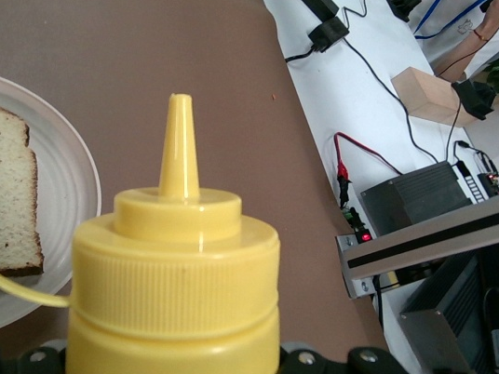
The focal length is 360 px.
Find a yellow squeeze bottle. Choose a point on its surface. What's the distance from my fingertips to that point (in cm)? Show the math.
Where the fingertips would meet: pixel (185, 319), depth ≈ 16.4 cm
Yellow squeeze bottle: pixel (174, 326), depth ≈ 7.8 cm
Forward = object depth − fingertip depth = 7.8 − 16.4 = -8.6 cm
Right of the fingertips ≈ 0.3 cm
Down from the fingertips ≈ -3.0 cm
Distance = √(forward² + right² + down²) = √((-8.6)² + 0.3² + (-3.0)²) = 9.1 cm
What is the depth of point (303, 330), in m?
0.381
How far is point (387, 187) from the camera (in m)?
0.516
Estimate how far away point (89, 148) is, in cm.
33.3
